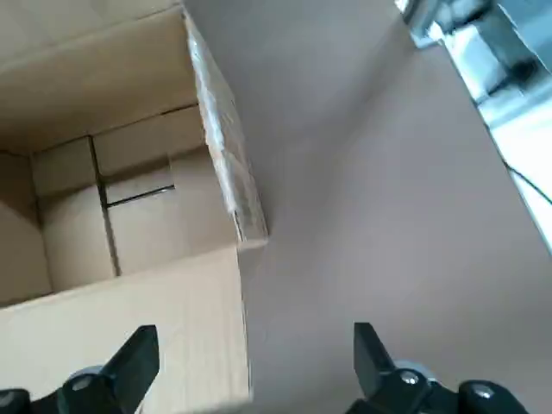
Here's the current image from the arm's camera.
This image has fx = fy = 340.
- the depth at the surface at (x=134, y=51)? I need it in cm.
- About 37.1 centimetres
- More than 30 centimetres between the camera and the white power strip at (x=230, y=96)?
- I can't tell, because I don't see any white power strip.
- How far does the camera sit from the surface at (x=419, y=60)? I need it in cm.
- About 48.2 centimetres
- At which pixel can you see the box, and how far away, in cm?
- (x=130, y=198), 49.6 centimetres
